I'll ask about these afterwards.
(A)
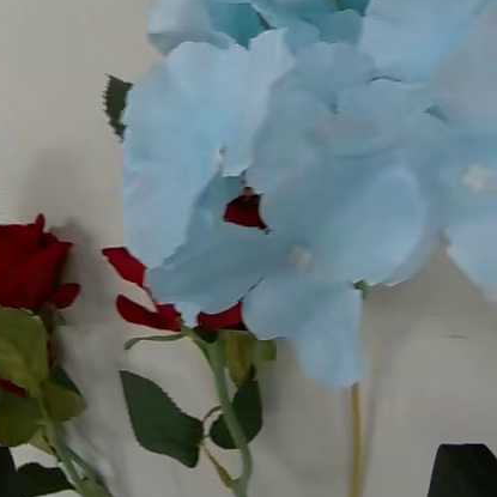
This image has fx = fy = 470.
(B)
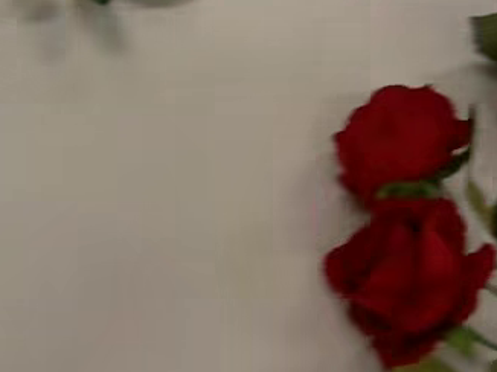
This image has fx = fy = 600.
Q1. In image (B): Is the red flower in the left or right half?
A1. Right.

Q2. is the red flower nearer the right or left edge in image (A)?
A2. Left.

